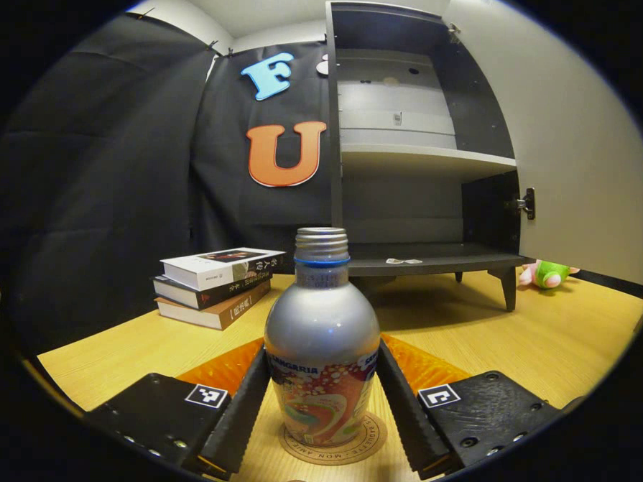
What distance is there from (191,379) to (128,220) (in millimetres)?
768

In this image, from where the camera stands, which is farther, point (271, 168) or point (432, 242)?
point (271, 168)

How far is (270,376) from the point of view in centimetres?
10.6

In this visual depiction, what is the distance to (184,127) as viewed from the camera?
2.330 ft

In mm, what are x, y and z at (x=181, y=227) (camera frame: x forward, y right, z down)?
(762, -535, -57)

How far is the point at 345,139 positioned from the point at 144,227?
0.73m

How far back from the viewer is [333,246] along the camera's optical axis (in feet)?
0.32

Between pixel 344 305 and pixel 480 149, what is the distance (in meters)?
0.57

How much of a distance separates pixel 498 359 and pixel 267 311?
1.459ft

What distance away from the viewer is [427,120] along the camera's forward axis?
0.54 meters

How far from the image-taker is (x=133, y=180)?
56.5 centimetres

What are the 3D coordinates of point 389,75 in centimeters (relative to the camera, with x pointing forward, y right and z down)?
(54.5, 22.1, -61.7)

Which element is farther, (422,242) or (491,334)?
(422,242)

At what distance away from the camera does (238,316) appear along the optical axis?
16.42 inches

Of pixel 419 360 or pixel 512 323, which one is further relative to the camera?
pixel 512 323

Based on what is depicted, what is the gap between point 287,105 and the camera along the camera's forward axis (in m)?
0.78

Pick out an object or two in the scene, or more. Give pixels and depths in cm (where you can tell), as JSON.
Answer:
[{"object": "dark cabinet", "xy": [417, 156], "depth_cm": 31.4}, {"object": "round coaster", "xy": [369, 442]}, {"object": "silver bottle", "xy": [322, 335], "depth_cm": 8.7}]

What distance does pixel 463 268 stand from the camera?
30.6cm
